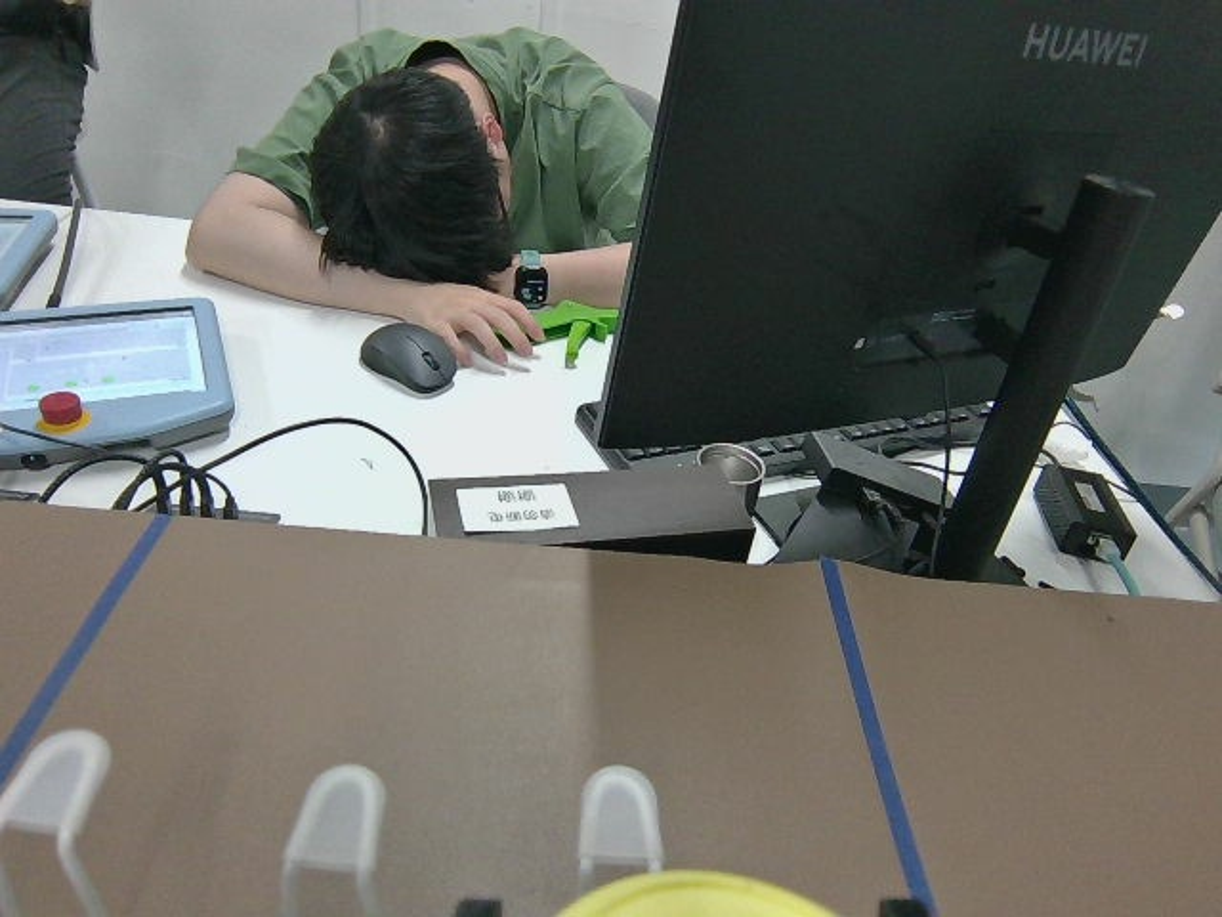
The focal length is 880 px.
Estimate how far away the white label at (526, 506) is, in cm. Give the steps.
Actual span ≈ 7.8 cm
Edges: (461, 509), (572, 505)
Apparent span = sqrt((572 - 461)^2 + (509 - 505)^2) = 111 px
Depth = focal length * actual span / apparent span = 880 * 7.8 / 111 = 61.8 cm
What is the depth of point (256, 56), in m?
2.108
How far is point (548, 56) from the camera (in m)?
1.079
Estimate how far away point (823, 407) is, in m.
0.621
